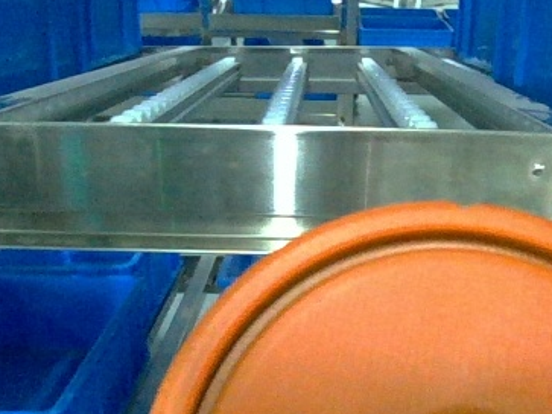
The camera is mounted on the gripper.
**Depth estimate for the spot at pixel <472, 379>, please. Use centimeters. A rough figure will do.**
approx. 9 cm

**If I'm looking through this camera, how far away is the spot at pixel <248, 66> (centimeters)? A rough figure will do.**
approx. 134 cm

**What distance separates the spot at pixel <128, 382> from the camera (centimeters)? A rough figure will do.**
approx. 102 cm

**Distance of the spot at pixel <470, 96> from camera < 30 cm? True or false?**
false

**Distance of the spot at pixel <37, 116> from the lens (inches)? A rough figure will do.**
approx. 22 in

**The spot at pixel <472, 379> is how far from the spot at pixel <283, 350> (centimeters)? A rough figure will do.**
approx. 3 cm

